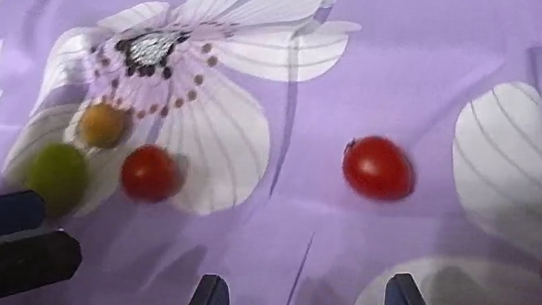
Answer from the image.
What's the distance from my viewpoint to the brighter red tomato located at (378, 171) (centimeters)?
approximately 17.7 cm
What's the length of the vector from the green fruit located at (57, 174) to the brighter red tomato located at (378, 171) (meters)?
approximately 0.166 m
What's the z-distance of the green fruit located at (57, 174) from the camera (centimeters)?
approximately 19.7 cm
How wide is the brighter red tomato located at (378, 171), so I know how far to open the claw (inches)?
approximately 1.2 in
